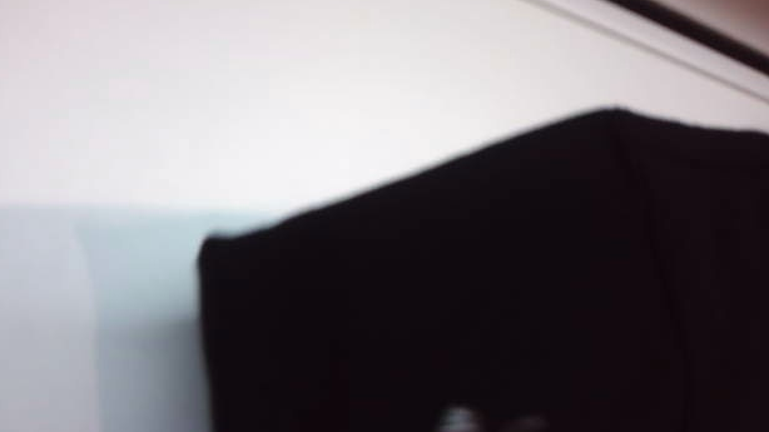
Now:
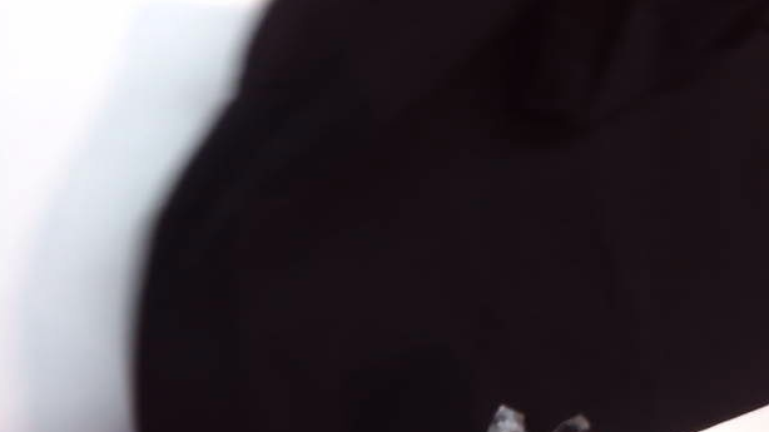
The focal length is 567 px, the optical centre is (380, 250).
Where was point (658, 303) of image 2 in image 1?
out of view
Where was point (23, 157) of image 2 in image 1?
out of view
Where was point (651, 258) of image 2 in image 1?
out of view
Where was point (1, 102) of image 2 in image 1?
out of view
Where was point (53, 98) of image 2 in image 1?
out of view
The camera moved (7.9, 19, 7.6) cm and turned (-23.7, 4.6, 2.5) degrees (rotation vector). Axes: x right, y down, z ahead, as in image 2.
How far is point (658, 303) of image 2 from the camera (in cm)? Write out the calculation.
Match in image 1: out of view, so can't triangulate
Depth: about 18.5 cm
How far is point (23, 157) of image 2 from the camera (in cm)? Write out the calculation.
Match in image 1: out of view, so can't triangulate
Depth: about 8.7 cm
